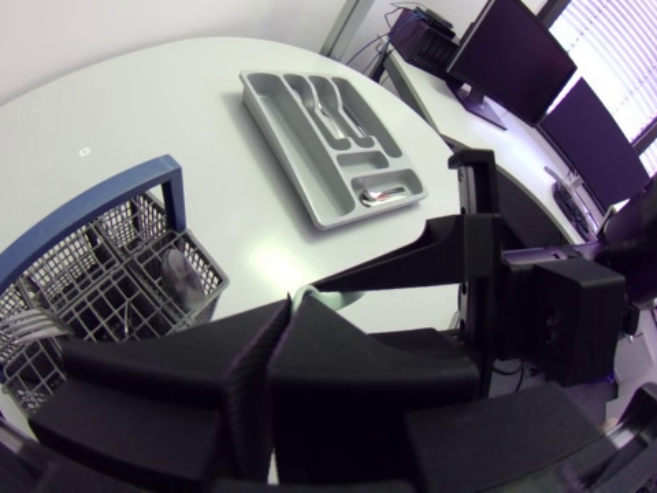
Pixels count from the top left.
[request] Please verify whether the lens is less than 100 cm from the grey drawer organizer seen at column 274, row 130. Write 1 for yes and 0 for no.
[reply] 1
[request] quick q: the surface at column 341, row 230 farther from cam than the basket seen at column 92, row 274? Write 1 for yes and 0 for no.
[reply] 1
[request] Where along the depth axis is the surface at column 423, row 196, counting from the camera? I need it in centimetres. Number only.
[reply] 59
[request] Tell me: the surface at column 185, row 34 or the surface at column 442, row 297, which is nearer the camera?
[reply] surface at column 442, row 297
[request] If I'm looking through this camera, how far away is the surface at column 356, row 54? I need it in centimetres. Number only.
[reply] 131
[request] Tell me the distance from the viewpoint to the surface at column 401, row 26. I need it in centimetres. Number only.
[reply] 110
